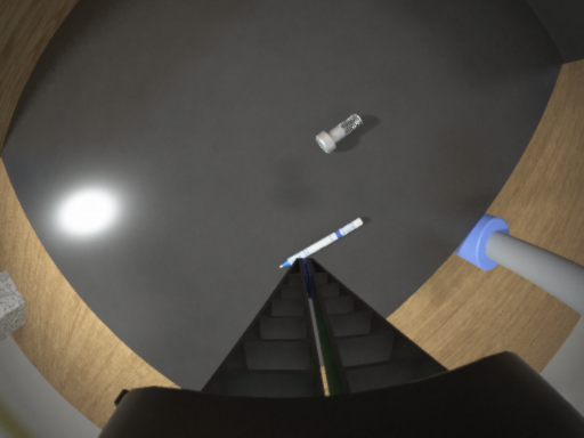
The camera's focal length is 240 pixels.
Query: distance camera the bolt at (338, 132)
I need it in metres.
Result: 0.252 m
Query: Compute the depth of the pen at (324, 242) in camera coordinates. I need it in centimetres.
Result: 28.9 cm
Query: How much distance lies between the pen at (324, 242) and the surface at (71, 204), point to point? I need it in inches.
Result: 16.6 in
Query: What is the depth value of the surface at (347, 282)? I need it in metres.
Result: 0.310 m
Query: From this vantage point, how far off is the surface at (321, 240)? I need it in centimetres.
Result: 29.4 cm
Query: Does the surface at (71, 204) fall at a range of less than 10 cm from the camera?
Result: nope
